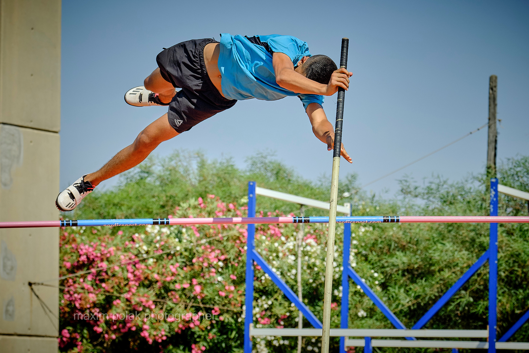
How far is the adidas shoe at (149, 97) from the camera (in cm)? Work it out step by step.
Edge pixels: (129, 104), (168, 103)
Physical size across the line of sight ≈ 17.8 cm
Size in pixels = √((168 - 129)² + (104 - 103)²) = 39 px
Focal length ≈ 2200 px
Distance from the camera = focal length × physical size / size in pixels = 2200 × 17.8 / 39 = 1004.1 cm
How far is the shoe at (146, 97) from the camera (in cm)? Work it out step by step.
Edge pixels: (129, 104), (168, 103)
Physical size across the line of sight ≈ 17.7 cm
Size in pixels = √((168 - 129)² + (104 - 103)²) = 39 px
Distance from the camera = focal length × physical size / size in pixels = 2200 × 17.7 / 39 = 998.5 cm
